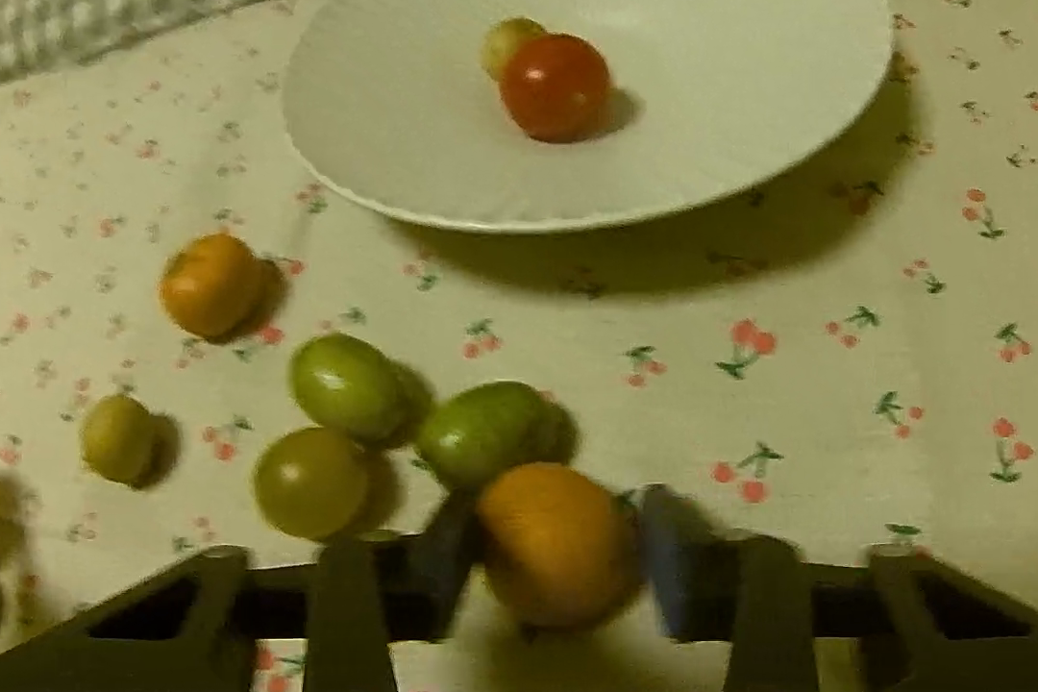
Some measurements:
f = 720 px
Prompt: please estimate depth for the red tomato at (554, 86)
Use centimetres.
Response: 22.1 centimetres

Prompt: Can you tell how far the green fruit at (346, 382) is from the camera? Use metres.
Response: 0.183 metres

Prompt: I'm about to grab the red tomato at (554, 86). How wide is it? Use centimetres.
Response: 3.5 centimetres

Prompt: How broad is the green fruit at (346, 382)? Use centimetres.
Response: 2.5 centimetres

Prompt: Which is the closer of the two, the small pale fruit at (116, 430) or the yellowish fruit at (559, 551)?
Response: the yellowish fruit

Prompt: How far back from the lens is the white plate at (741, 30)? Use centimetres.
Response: 24.5 centimetres

